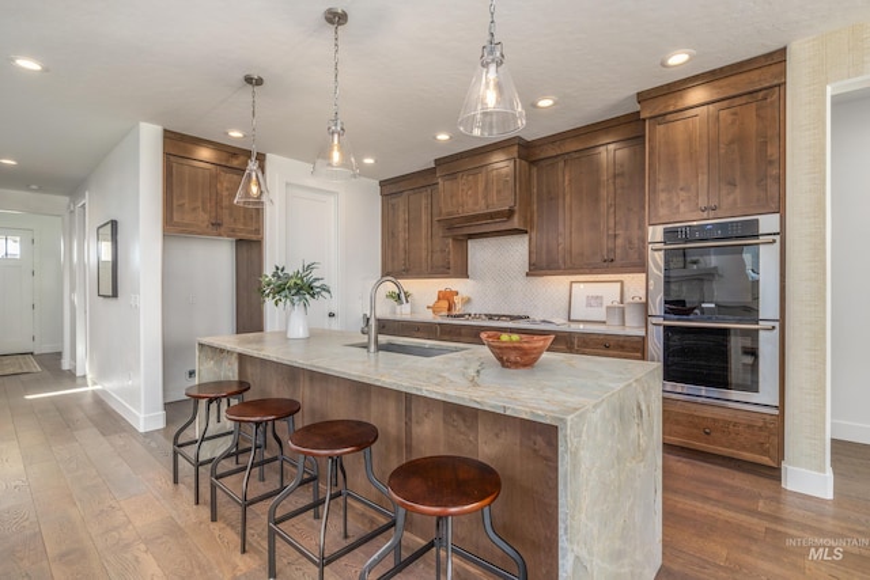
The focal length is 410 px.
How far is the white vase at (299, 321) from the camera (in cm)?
283.2
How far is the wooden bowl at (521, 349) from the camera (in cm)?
165.8
